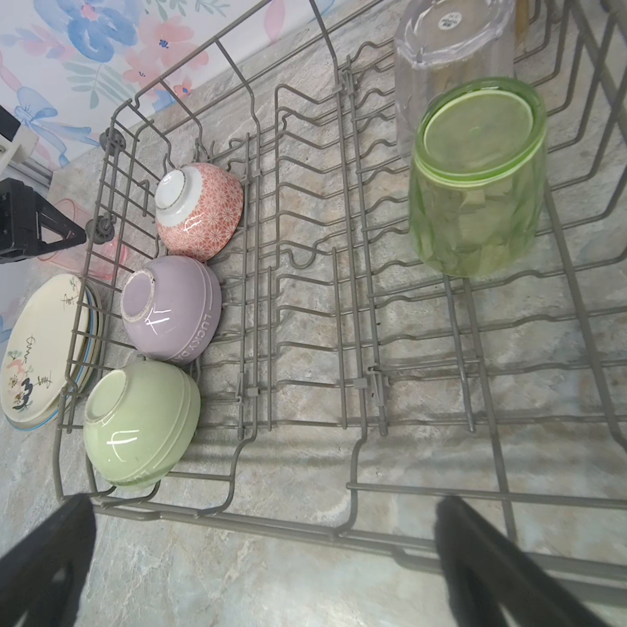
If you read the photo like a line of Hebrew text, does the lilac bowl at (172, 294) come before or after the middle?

after

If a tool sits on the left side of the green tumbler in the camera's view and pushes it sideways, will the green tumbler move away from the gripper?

yes

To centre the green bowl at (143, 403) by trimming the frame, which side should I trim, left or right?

right

